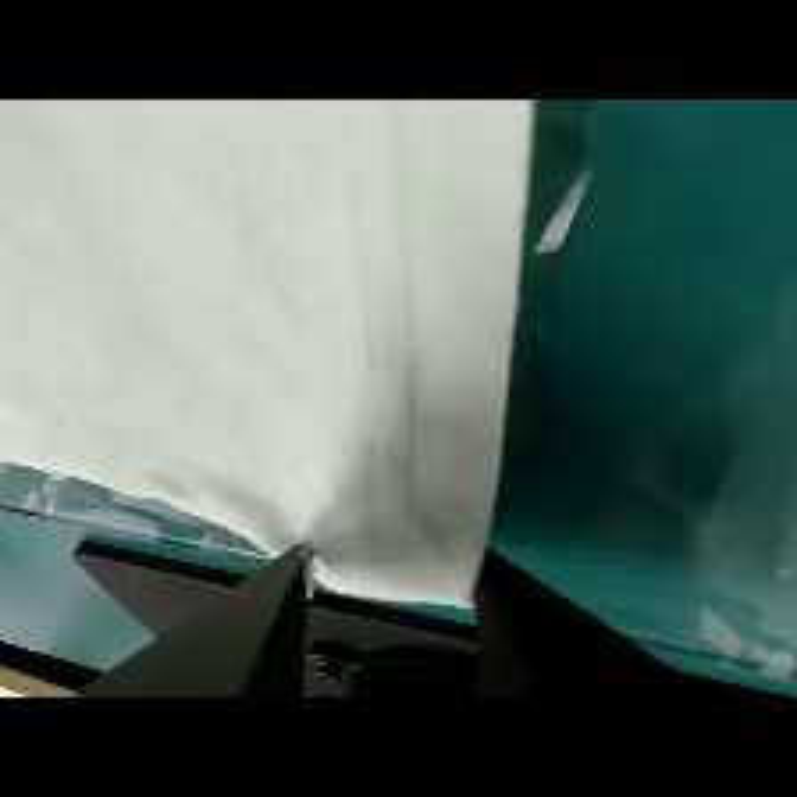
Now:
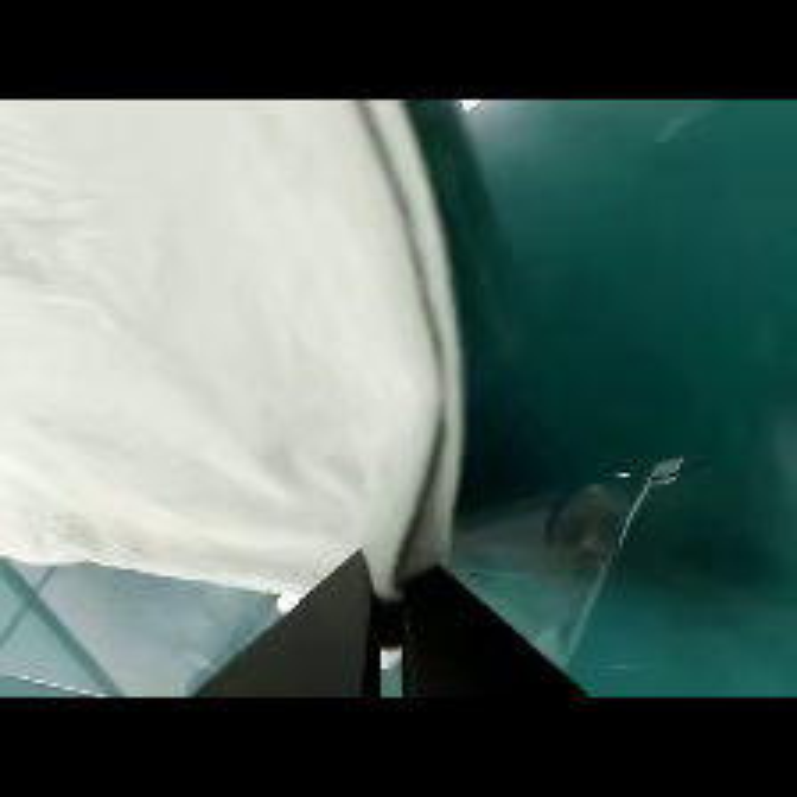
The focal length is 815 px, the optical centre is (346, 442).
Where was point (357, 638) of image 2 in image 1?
on the gripper
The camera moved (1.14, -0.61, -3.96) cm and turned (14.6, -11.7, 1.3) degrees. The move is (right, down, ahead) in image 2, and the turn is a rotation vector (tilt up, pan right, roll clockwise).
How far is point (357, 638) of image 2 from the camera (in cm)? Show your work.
In image 1: it moves with the camera, so can't triangulate
Depth: about 12.2 cm
